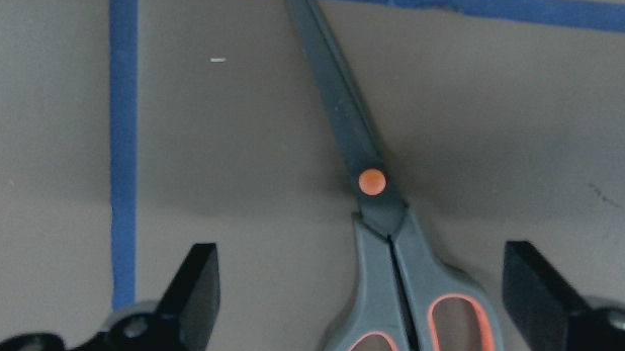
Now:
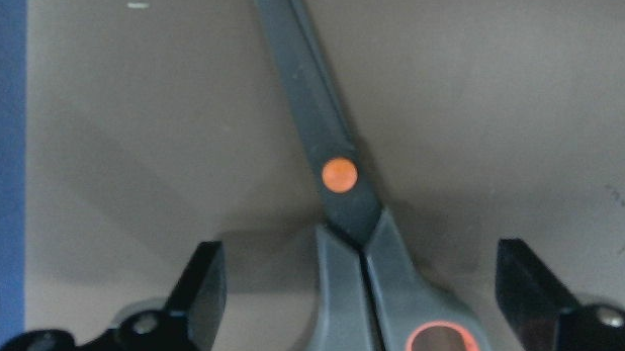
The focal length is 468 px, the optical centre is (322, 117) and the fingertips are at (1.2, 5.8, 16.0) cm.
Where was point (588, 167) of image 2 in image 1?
[573, 170]
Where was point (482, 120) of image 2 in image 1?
[484, 136]
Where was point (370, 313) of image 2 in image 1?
[399, 288]
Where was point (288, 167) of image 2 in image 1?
[331, 170]
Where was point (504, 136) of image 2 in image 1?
[502, 147]
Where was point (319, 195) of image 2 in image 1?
[356, 196]
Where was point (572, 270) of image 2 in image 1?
[565, 255]
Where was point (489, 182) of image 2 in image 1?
[492, 183]
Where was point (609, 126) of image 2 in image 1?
[589, 138]
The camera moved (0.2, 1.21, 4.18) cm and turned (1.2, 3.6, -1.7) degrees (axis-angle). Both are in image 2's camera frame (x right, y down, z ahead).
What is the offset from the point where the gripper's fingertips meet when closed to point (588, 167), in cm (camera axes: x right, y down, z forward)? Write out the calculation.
In image 1: (573, 170)
Lens distortion: small
Without the rotation = (573, 170) rotated by (-1.2, -3.6, 1.7) degrees = (535, 185)
Shift in x = 535 - 588 = -53 px
Pixels from centre = 535 - 322 = 213 px
Depth = (focal length × move right - pixels from centre × move ahead) / shift = (468 × 0.2 - 213 × 4.18) / (-53) = (93.6 - 890.34) / (-53) = -796.74 / (-53) = 15.0 cm
Right of the camera = (x - centre x) × depth / focal length = (588 - 322) × 15.0 / 468 = 8.5 cm
Down from the camera = (y - centre y) × depth / focal length = (167 - 117) × 15.0 / 468 = 1.6 cm
Offset = (right, down, depth) - fingertips = (8.5, 1.6, 15.0) - (1.2, 5.8, 16.0) = (7.3, -4.2, -1.0) cm
Between the fingers? no
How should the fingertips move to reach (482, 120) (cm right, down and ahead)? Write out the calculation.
In image 1: (484, 136)
Lens distortion: small
Without the rotation = (484, 136) rotated by (-1.2, -3.6, 1.7) degrees = (451, 150)
Shift in x = 451 - 482 = -31 px
Pixels from centre = 451 - 322 = 129 px
Depth = (focal length × move right - pixels from centre × move ahead) / shift = (468 × 0.2 - 129 × 4.18) / (-31) = (93.6 - 539.22) / (-31) = -445.62 / (-31) = 14.4 cm
Right of the camera = (x - centre x) × depth / focal length = (482 - 322) × 14.4 / 468 = 4.9 cm
Down from the camera = (y - centre y) × depth / focal length = (120 - 117) × 14.4 / 468 = 0.1 cm
Offset = (right, down, depth) - fingertips = (4.9, 0.1, 14.4) - (1.2, 5.8, 16.0) = (3.7, -5.7, -1.6) cm
Between the fingers? no
